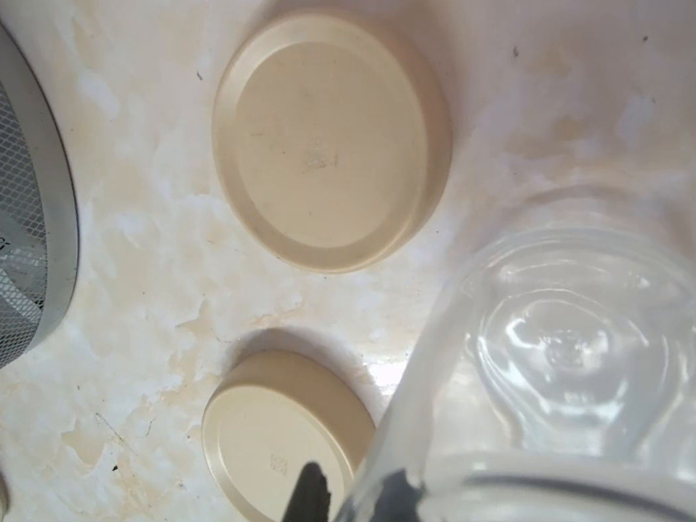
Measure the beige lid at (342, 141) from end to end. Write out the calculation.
Physical span ≈ 8.4 cm
Edge pixels: (213, 141), (450, 141)
Span in pixels = 450 − 213 = 237 px
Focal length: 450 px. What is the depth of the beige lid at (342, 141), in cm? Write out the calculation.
Depth = focal length × physical span ÷ span in pixels = 450 × 8.4 ÷ 237 = 15.9 cm
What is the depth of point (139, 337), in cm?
24.1
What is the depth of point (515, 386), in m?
0.146
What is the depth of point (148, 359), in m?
0.243
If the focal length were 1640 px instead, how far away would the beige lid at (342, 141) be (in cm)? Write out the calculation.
Depth = focal length × physical span ÷ span in pixels = 1640 × 8.4 ÷ 237 = 58.1 cm
